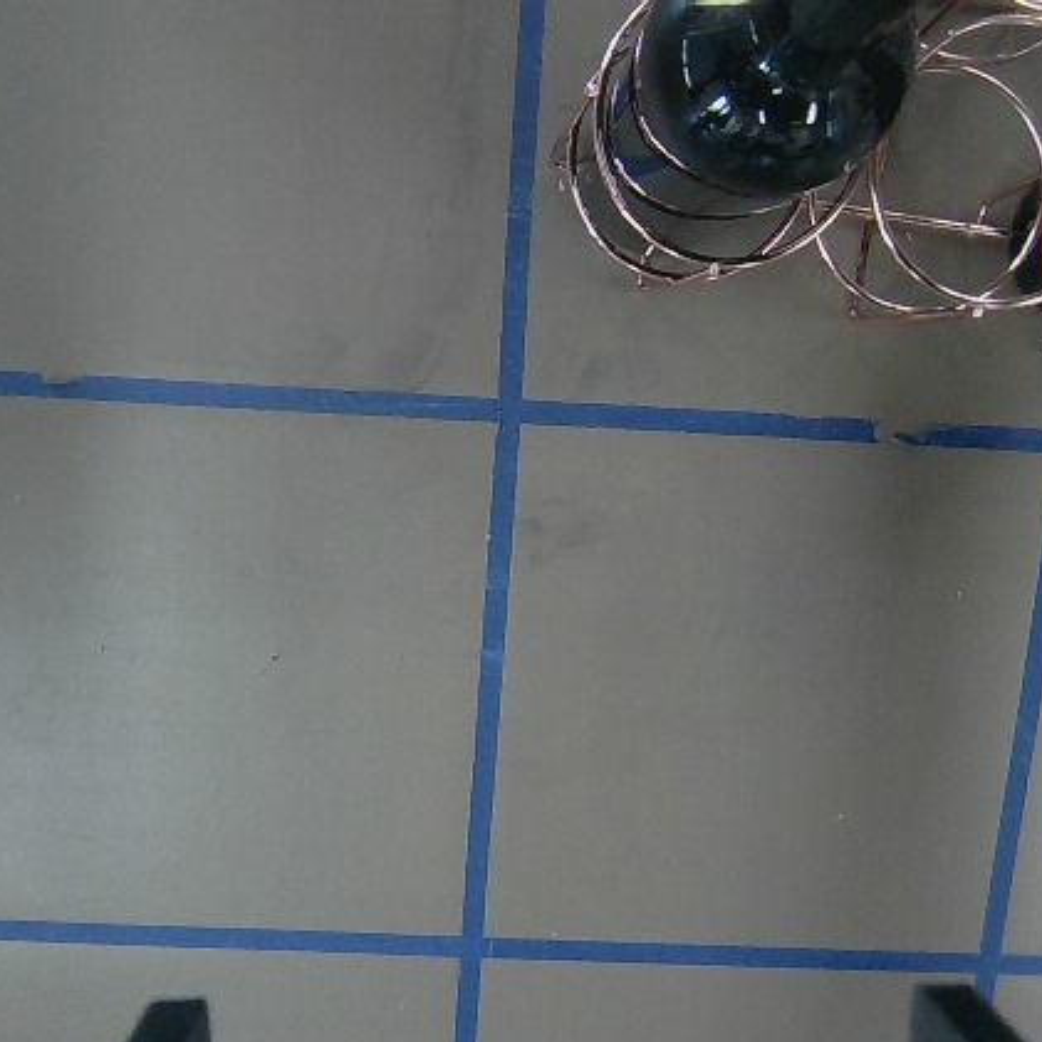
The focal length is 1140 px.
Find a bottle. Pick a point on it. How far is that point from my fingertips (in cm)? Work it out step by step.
Where the fingertips would meet: pixel (555, 1017), depth ≈ 16.0 cm
Bottle: pixel (763, 97), depth ≈ 28.2 cm
Ahead = object depth − fingertip depth = 28.2 − 16.0 = 12.2 cm
Right of the fingertips ≈ 6.0 cm
Down from the fingertips ≈ -18.1 cm
Straight-line distance = √(ahead² + right² + down²) = √(12.2² + 6.0² + (-18.1)²) = 22.6 cm
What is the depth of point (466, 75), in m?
0.445
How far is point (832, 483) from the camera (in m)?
0.481
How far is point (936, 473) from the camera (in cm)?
48.1
